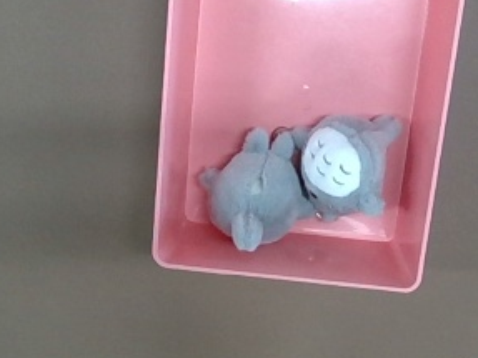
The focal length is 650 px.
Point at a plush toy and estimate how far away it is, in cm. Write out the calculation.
Pixel: (257, 195)
Opposite edges: (243, 148), (271, 242)
Span in pixels = sqrt((271 - 243)^2 + (242 - 148)^2) = 98 px
Actual span ≈ 9.4 cm
Depth = focal length * actual span / span in pixels = 650 * 9.4 / 98 = 62.3 cm
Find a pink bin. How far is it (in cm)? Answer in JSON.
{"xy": [312, 12], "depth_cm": 62.6}
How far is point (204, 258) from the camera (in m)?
0.59
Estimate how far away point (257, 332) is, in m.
0.70
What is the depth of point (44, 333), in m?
0.70
